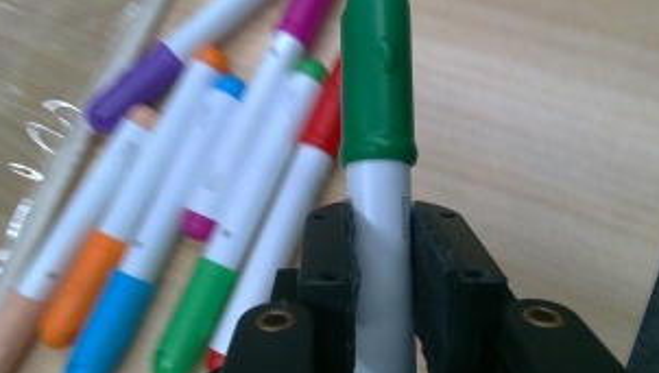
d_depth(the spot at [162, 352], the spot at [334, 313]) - 0.09 m.
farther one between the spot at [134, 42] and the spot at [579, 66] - The spot at [134, 42].
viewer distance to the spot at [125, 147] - 0.20 m.
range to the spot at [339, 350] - 0.07 m.
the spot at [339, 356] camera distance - 0.07 m.
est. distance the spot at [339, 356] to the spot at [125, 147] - 0.15 m.
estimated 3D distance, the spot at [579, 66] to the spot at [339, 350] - 0.16 m.
